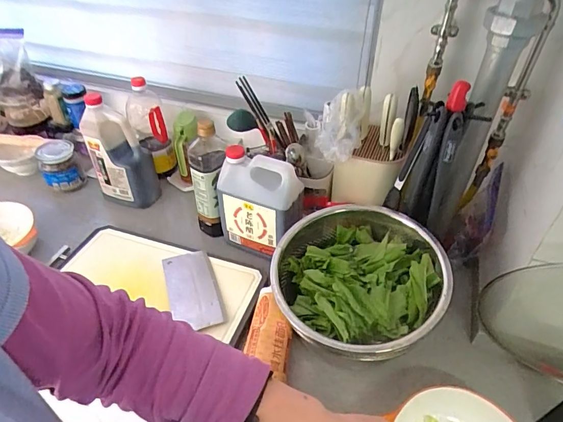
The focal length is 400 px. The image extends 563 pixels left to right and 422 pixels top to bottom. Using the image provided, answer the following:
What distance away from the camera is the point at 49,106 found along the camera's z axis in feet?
3.51

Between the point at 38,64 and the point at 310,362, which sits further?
the point at 38,64

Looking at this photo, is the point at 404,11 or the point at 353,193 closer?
the point at 404,11

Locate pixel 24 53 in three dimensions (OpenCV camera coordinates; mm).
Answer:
(-644, -396, 1007)

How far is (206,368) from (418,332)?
1.087ft

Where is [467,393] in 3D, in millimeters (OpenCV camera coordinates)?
(268, 262, 577)

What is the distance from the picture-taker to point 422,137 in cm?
64.7

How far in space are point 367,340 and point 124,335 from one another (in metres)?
0.36

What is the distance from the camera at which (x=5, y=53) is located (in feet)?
3.27

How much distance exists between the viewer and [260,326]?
685 mm

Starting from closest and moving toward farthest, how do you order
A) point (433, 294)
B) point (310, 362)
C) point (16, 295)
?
point (16, 295) < point (433, 294) < point (310, 362)

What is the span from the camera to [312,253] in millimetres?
695

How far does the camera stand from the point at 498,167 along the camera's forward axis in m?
0.83

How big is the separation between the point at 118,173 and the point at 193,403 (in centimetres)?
69.3

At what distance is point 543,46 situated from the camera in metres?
0.65

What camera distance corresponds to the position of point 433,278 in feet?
2.04

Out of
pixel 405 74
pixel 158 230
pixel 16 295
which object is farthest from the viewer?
pixel 158 230

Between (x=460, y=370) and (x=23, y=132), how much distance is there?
3.966ft

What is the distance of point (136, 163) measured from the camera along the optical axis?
923 mm

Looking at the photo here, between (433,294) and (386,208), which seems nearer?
(433,294)

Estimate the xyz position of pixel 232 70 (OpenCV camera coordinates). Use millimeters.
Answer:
(-113, -324, 925)

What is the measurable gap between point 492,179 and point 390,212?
0.27 meters

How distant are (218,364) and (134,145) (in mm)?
682
